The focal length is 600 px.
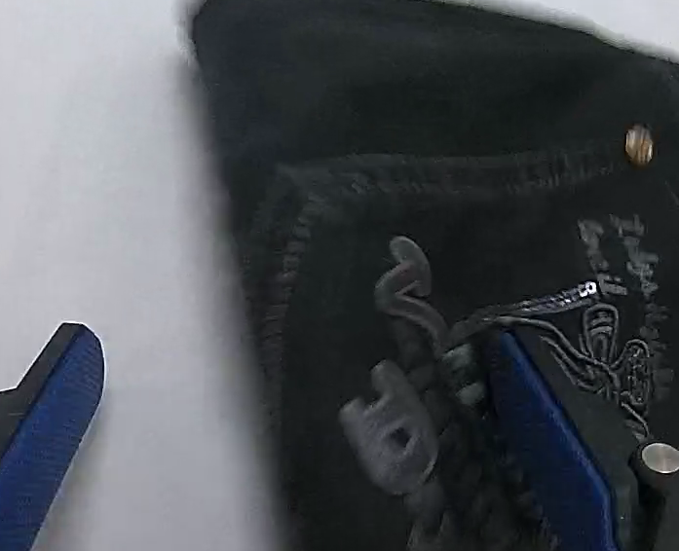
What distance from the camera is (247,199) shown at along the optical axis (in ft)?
0.457

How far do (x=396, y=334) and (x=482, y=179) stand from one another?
1.80 inches

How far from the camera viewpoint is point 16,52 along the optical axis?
179 mm

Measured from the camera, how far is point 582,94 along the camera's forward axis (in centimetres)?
16.1

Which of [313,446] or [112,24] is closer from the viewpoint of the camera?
[313,446]

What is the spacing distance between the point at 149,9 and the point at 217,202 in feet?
0.299

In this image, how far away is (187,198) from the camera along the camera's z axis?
0.169 m

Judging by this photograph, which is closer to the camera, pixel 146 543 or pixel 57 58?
pixel 146 543

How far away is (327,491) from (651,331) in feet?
0.301

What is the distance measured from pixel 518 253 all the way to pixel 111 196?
4.44 inches

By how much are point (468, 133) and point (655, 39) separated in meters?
0.224

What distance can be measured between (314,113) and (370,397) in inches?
2.71

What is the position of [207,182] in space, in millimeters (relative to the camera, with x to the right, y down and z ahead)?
(-39, -27, 173)

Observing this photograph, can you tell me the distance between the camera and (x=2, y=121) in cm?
16.6

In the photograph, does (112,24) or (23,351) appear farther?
(112,24)

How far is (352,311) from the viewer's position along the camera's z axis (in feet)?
0.431

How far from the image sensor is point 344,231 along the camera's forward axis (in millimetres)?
135

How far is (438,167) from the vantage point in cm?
14.3

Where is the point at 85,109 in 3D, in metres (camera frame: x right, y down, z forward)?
(-0.082, -0.052, 0.175)

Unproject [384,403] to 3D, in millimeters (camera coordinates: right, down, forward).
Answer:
(10, 27, 126)

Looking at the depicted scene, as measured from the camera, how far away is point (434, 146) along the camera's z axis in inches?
5.72
